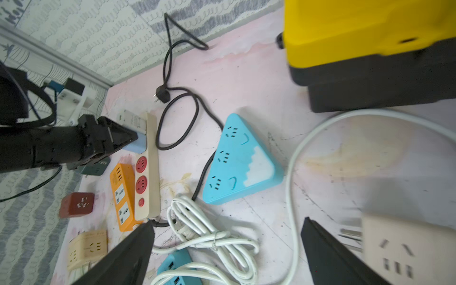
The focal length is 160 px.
1. Which side of the plug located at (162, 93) is its near side to the gripper, right or left, as the camera sees it?
(A) right (B) left
A
2. For a grab at the centre of this view, which way would the grab be too far relative to the orange power strip, right or left?
(A) right (B) left
A
3. To slide the orange power strip toward the centre of the photo, which side of it should you push on, left or right?
(A) left (B) right
A
4. Were the photo printed and hung upside down on a wall, which of the orange power strip or the plug would be seen nearer the ceiling?
(A) the plug (B) the orange power strip
B
5. Trimming the image upward from its lower edge, which of the plug or the orange power strip is the first to be trimmed off?
(A) the orange power strip (B) the plug
A
